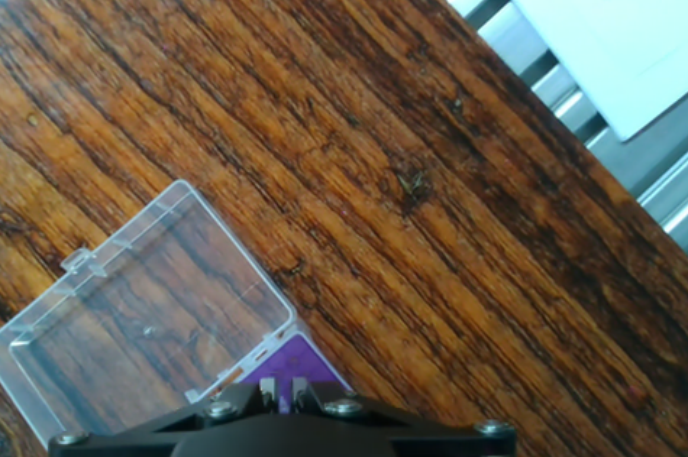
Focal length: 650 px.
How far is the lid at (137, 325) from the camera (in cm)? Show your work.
Actual size: about 13.4 cm
Edges: (18, 409), (245, 250)
Apparent size = sqrt((245 - 18)^2 + (409 - 250)^2) = 277 px
Depth = focal length * actual size / apparent size = 650 * 13.4 / 277 = 31.4 cm
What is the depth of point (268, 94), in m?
0.330
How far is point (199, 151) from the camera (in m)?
0.331
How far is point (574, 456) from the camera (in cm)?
32.8
